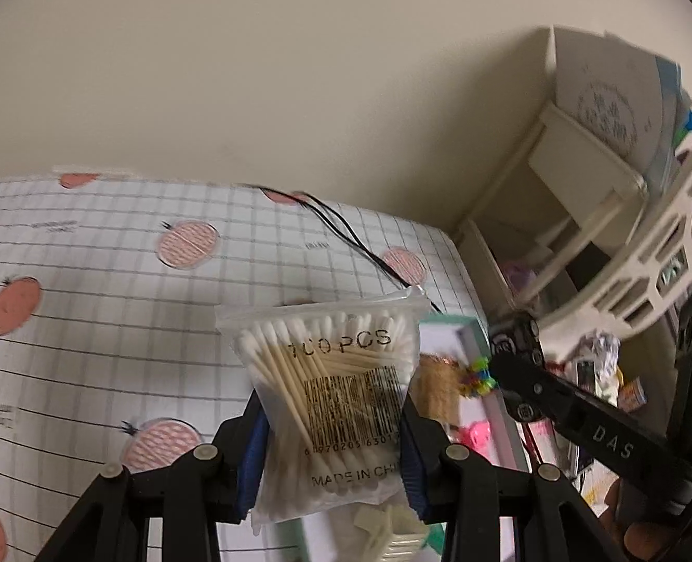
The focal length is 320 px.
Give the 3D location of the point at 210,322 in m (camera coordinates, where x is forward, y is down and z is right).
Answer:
(0.254, 0.034, -0.115)

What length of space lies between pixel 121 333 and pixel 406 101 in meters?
0.44

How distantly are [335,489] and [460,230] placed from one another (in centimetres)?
57.0

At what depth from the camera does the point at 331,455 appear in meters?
0.09

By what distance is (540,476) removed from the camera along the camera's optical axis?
59 mm

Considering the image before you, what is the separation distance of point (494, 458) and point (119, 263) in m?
0.42

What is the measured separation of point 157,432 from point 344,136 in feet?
1.38

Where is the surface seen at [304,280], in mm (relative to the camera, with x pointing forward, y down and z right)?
(324, -1, -42)

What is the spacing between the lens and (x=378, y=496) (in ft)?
0.28

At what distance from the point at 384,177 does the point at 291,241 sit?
0.22 metres

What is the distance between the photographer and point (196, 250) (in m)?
0.29

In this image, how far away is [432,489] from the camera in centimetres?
6.5

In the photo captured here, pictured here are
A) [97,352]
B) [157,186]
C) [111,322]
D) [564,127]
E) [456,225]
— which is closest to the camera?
[97,352]

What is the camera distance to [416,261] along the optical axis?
0.42m

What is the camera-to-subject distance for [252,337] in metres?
0.11

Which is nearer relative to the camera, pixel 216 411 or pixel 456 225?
pixel 216 411

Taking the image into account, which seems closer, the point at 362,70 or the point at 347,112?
the point at 362,70

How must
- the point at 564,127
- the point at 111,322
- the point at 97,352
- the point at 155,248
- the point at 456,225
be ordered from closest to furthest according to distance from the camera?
the point at 97,352
the point at 111,322
the point at 155,248
the point at 564,127
the point at 456,225

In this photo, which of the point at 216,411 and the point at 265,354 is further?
the point at 216,411

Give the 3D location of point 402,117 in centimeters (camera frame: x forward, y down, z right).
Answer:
(41.4, -23.7, 8.3)

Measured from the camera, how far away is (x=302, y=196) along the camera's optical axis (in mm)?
414

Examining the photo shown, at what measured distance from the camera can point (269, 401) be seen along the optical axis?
0.10 m

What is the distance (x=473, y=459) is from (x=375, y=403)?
0.04m
